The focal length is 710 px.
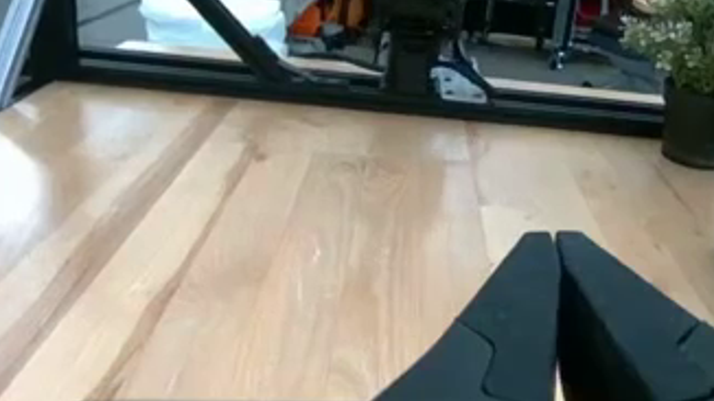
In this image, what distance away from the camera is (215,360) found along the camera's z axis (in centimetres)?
37.8

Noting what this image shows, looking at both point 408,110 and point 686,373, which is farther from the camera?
point 408,110

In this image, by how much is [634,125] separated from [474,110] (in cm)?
17.9

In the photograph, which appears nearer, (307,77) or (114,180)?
(114,180)

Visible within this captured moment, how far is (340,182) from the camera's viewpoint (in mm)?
584

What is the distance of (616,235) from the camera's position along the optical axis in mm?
524

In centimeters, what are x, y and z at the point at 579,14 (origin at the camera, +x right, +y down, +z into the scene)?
(146.4, -122.7, 443.2)

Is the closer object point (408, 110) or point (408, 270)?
point (408, 270)

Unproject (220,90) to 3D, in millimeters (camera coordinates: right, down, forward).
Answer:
(-139, -115, 761)

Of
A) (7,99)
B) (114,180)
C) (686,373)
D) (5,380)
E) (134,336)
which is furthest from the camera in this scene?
(7,99)

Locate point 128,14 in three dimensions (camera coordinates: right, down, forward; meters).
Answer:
(-1.305, -1.087, 4.291)

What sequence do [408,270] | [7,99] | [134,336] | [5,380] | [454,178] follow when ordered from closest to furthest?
[5,380], [134,336], [408,270], [454,178], [7,99]

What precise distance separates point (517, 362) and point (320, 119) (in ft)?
2.180

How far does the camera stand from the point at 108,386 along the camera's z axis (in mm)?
358

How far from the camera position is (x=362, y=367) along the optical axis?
375mm

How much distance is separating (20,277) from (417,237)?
9.43 inches

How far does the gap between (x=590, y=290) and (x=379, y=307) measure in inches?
13.70

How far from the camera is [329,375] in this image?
369 millimetres

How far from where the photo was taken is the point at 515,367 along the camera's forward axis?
6.4 centimetres

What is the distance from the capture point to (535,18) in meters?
4.581

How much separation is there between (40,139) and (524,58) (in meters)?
4.106

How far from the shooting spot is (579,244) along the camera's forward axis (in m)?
0.096

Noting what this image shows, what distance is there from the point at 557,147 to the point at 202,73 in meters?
0.376
